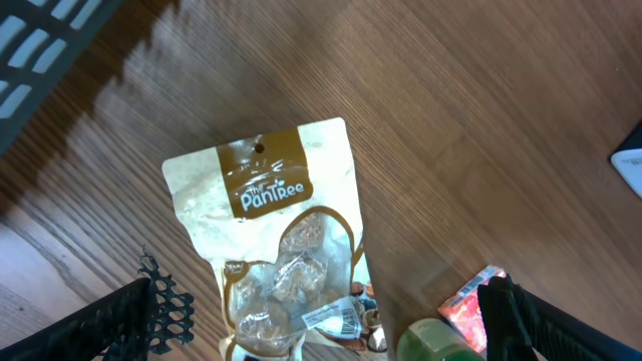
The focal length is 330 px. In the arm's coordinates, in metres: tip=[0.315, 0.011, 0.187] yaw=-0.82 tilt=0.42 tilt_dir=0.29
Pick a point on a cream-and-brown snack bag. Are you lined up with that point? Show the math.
Cream-and-brown snack bag: at (264, 189)
Spot straight below the gripper: (278, 205)
Error right in the picture ≈ -0.011 m
Error up in the picture ≈ 0.013 m
Picture right, in the arm's axes = (cos(yaw), sin(yaw)) = (cos(-0.82), sin(-0.82)) = (0.682, -0.731)
Picture up, in the arm's axes = (-sin(yaw), cos(yaw)) = (0.731, 0.682)
Move = error right × picture right + error up × picture up = -0.011 × (0.682, -0.731) + 0.013 × (0.731, 0.682) = (0.002, 0.017) m
Target = tip + move = (0.315, 0.011) + (0.002, 0.017) = (0.317, 0.028) m
Distance to move = √(0.002² + 0.017²) = 0.017 m
Lined up (within 0.02 m)? 0.017 < 0.02, so yes
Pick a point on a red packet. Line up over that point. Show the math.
Red packet: at (459, 311)
Spot straight below the gripper: (278, 205)
Error right in the picture ≈ 0.184 m
Error up in the picture ≈ -0.115 m
Picture right, in the arm's axes = (cos(yaw), sin(yaw)) = (cos(-0.82), sin(-0.82)) = (0.682, -0.731)
Picture up, in the arm's axes = (-sin(yaw), cos(yaw)) = (0.731, 0.682)
Move = error right × picture right + error up × picture up = 0.184 × (0.682, -0.731) + (-0.115) × (0.731, 0.682) = (0.041, -0.213) m
Target = tip + move = (0.315, 0.011) + (0.041, -0.213) = (0.356, -0.202) m
Distance to move = √(0.041² + (-0.213)²) = 0.217 m
Already lined up (within 0.02 m)? 0.217 ≥ 0.02, so no
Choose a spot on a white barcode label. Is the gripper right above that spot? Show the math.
White barcode label: at (333, 319)
Spot straight below the gripper: (278, 205)
Error right in the picture ≈ 0.045 m
Error up in the picture ≈ -0.095 m
Picture right, in the arm's axes = (cos(yaw), sin(yaw)) = (cos(-0.82), sin(-0.82)) = (0.682, -0.731)
Picture up, in the arm's axes = (-sin(yaw), cos(yaw)) = (0.731, 0.682)
Move = error right × picture right + error up × picture up = 0.045 × (0.682, -0.731) + (-0.095) × (0.731, 0.682) = (-0.039, -0.098) m
Target = tip + move = (0.315, 0.011) + (-0.039, -0.098) = (0.276, -0.087) m
Distance to move = √((-0.039)² + (-0.098)²) = 0.105 m
Lined up (within 0.02 m)? 0.105 ≥ 0.02, so no
